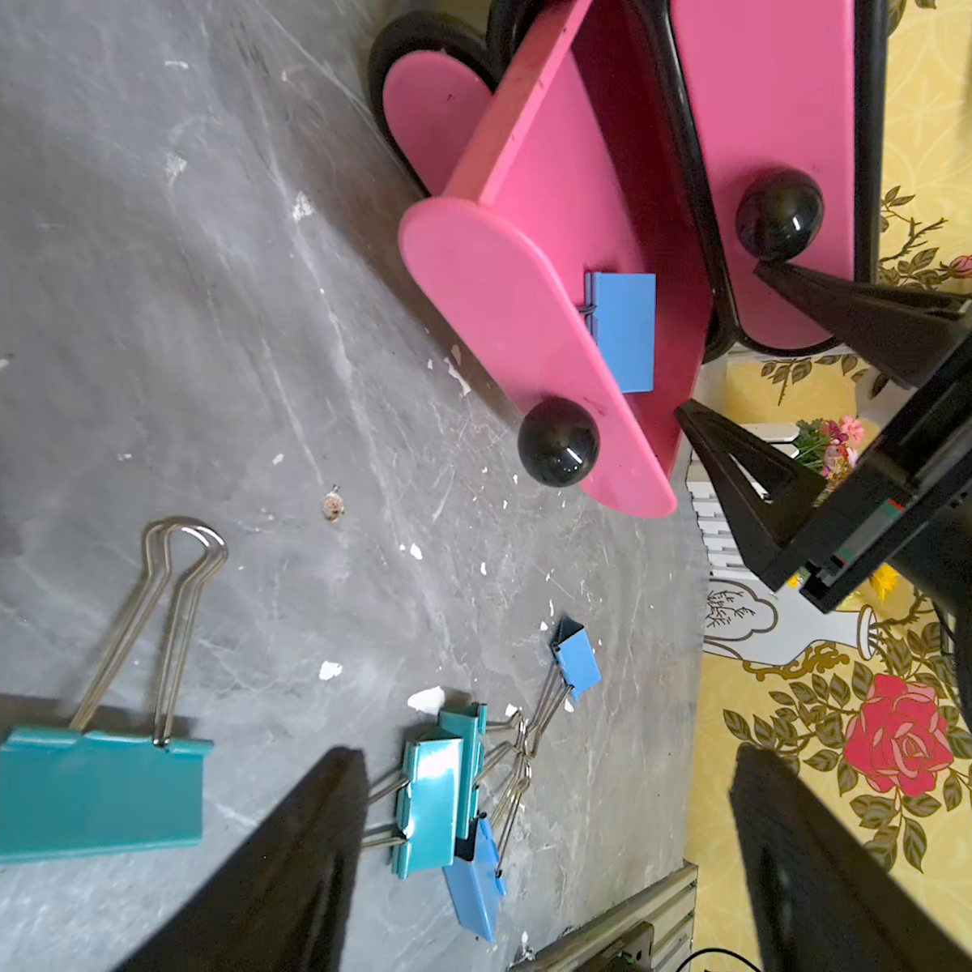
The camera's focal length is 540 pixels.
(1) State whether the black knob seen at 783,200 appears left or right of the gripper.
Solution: Right
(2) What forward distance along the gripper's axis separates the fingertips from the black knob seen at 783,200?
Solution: 0.154 m
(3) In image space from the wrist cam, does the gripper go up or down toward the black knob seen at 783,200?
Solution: Up
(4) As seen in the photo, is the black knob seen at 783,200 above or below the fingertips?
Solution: Above
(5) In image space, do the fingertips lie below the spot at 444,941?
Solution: No
